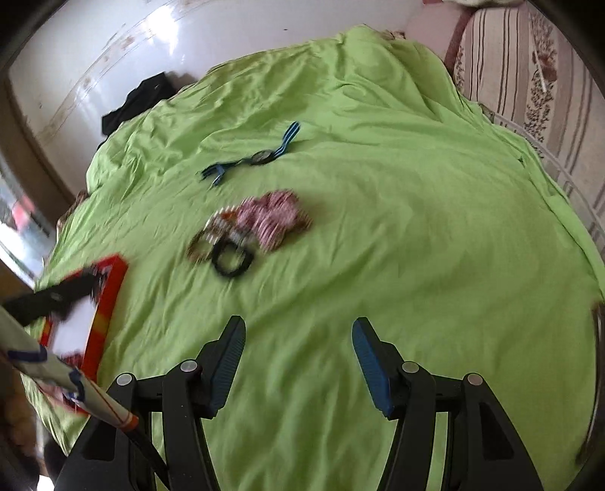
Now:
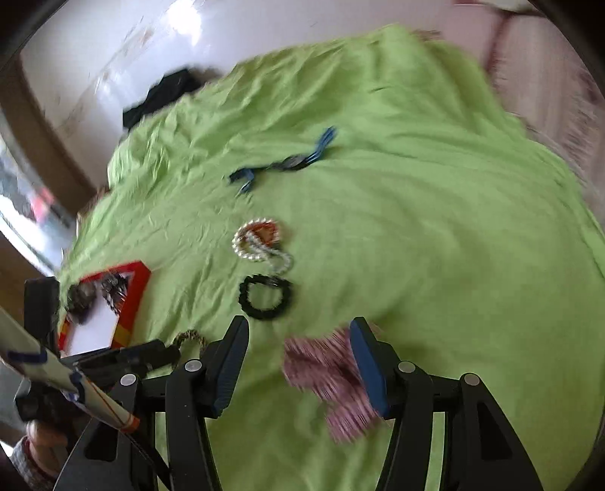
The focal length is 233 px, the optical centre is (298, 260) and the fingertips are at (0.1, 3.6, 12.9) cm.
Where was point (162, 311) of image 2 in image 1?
[139, 298]
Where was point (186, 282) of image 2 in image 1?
[161, 269]
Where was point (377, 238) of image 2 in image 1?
[338, 215]
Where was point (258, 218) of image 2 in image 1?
[227, 207]
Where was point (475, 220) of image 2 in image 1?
[433, 194]
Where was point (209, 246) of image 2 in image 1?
[182, 235]
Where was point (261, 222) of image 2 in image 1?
[230, 210]
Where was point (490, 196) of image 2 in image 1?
[449, 173]
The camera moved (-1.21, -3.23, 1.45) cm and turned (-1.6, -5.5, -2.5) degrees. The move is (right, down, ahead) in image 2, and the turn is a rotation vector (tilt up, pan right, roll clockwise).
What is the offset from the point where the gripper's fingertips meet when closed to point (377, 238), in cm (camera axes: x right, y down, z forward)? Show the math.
Match in image 1: (338, 215)
Lens distortion: small
With the camera's turn undone = (338, 215) rotated by (1.6, 5.5, 2.5) degrees = (364, 209)
Shift in y = 209 - 238 = -29 px
Pixels from centre = 209 - 260 = -51 px
Depth = (focal length × move down - pixels from centre × move ahead) / shift = (233 × (-3.23) - (-51) × 1.45) / (-29) = (-752.59 - (-73.95)) / (-29) = -678.64 / (-29) = 23.4 cm
Right of the camera ≈ 8.3 cm
Down from the camera ≈ -2.3 cm
From the fingertips = (right, down, depth) - fingertips = (8.3, -2.3, 23.4) - (0.1, 3.6, 12.9) = (8.2, -5.9, 10.5) cm
Is that point where the fingertips would close? no
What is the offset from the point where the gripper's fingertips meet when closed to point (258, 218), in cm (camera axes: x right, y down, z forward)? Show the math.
Match in image 1: (227, 207)
Lens distortion: too large to triangulate
Depth ≈ 31.3 cm
Right of the camera ≈ -5.6 cm
Down from the camera ≈ -5.7 cm
From the fingertips = (right, down, depth) - fingertips = (-5.6, -5.7, 31.3) - (0.1, 3.6, 12.9) = (-5.7, -9.3, 18.4) cm
Is that point where the fingertips would close? no
